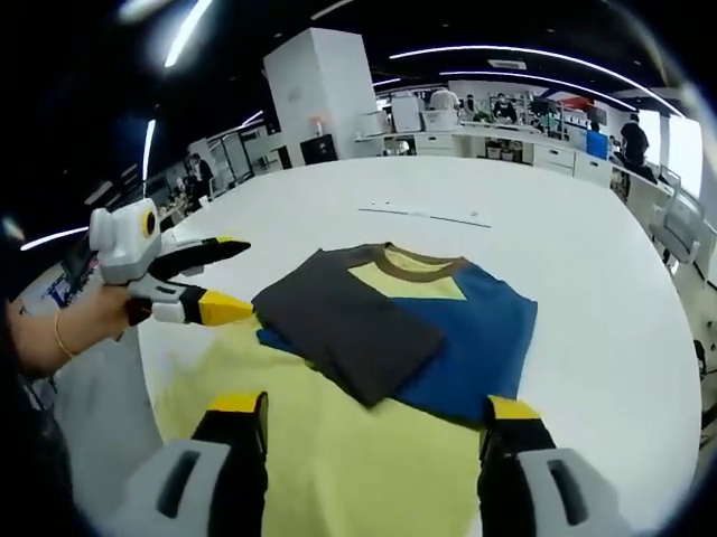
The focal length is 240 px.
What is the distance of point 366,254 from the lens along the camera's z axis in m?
0.368

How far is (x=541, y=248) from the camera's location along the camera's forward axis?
0.304 metres

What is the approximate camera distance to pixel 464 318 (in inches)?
9.27

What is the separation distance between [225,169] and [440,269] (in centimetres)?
620.8

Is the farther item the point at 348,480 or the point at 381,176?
the point at 381,176

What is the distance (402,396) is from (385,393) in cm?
1.5

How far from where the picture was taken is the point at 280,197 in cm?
78.9

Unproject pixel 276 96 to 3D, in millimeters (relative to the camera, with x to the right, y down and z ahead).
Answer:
(-1282, -2598, 2266)

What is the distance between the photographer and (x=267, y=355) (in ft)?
0.816

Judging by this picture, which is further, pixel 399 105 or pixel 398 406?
pixel 399 105

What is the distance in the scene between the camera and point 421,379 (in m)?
0.195

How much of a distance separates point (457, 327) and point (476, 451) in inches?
4.97

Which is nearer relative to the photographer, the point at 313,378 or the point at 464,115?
the point at 313,378

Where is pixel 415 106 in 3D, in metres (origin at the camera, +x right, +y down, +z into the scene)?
(0.439, -1.744, 1.780)

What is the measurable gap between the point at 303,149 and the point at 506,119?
4.245m

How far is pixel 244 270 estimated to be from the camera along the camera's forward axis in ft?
1.410

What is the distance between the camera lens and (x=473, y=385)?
0.174 m

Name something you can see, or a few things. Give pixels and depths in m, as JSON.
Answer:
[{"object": "garment", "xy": [398, 337], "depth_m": 0.235}, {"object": "yellow template", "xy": [336, 448], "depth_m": 0.163}]
